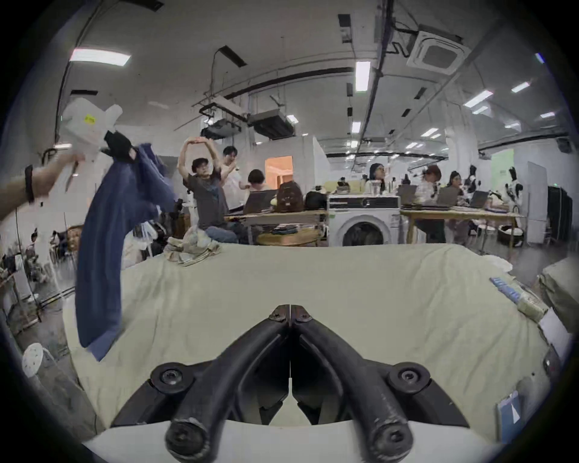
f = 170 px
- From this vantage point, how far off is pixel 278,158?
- 6.13 metres
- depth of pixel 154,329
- 0.34 metres
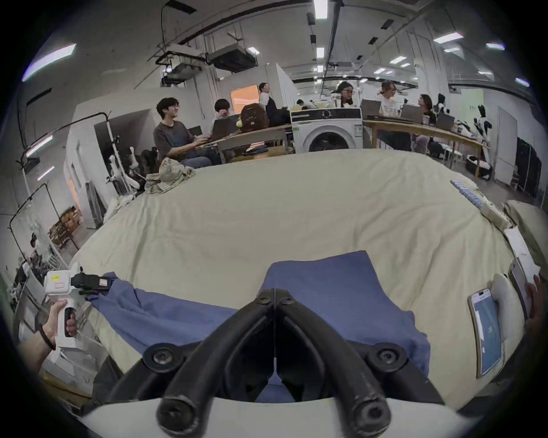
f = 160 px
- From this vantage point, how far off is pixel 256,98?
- 4.92 metres
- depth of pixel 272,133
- 1.30 metres
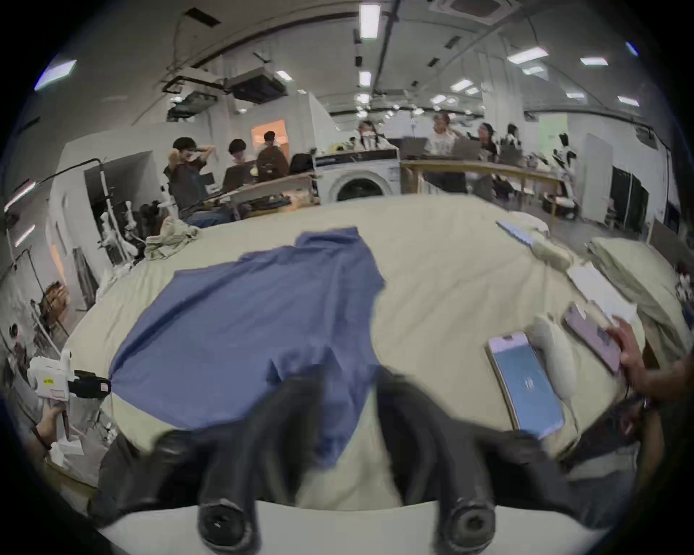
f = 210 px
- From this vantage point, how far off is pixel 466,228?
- 0.44 metres
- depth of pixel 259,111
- 4.34 metres
